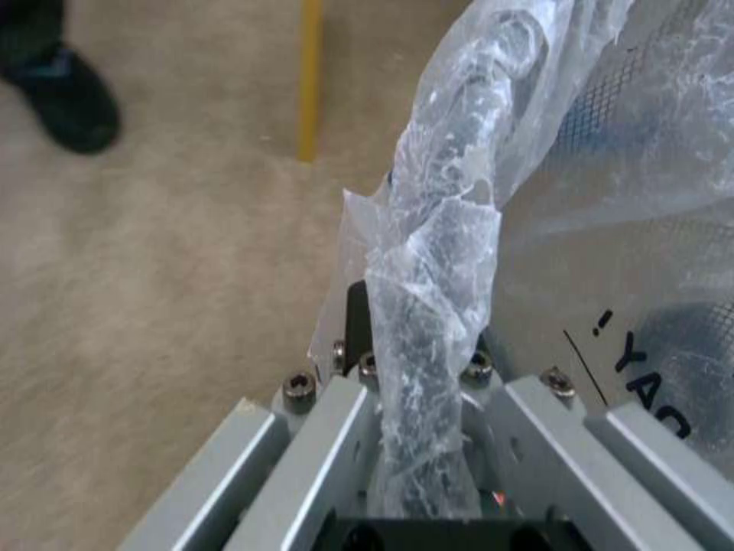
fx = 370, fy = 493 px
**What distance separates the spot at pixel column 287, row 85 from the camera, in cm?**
70.5

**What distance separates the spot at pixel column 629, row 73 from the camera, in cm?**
16.5

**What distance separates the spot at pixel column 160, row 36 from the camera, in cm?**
72.7

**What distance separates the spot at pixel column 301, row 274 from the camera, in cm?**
50.3

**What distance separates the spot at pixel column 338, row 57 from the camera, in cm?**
77.5

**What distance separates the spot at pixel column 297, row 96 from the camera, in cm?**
69.1

